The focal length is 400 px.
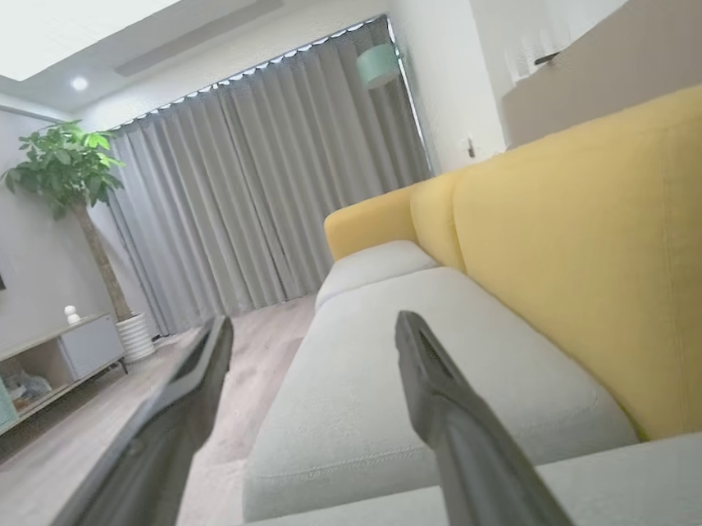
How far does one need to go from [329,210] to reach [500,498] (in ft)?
11.88

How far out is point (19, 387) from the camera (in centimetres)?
209.0

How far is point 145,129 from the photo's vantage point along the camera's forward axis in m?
3.62

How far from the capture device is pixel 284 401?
2.489ft

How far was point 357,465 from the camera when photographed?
55.2 cm

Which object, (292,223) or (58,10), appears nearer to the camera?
(58,10)

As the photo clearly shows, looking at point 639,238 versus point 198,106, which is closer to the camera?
point 639,238

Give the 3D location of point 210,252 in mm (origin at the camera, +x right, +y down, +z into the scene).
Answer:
(-1323, -98, 3719)

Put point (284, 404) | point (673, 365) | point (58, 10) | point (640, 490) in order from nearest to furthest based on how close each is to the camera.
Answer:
1. point (640, 490)
2. point (673, 365)
3. point (284, 404)
4. point (58, 10)

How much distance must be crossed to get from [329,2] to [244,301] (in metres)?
2.64

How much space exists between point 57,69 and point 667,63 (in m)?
3.72

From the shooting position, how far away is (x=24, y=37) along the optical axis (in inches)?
95.48

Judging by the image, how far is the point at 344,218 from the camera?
9.293 feet

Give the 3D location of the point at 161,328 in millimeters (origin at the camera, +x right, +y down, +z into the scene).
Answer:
(-1869, 643, 3806)

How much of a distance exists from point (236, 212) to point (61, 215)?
141.9 cm

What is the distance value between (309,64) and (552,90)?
106.45 inches

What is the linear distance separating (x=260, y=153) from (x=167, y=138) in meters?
0.88

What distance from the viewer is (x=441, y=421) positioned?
77mm

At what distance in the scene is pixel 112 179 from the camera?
303.4 cm

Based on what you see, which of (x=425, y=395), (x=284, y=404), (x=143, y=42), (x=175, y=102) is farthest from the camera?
(x=175, y=102)

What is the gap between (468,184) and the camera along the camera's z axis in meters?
1.30

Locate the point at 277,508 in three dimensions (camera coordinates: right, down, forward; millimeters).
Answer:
(-104, 354, 548)

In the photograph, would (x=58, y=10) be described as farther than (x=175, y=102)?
No
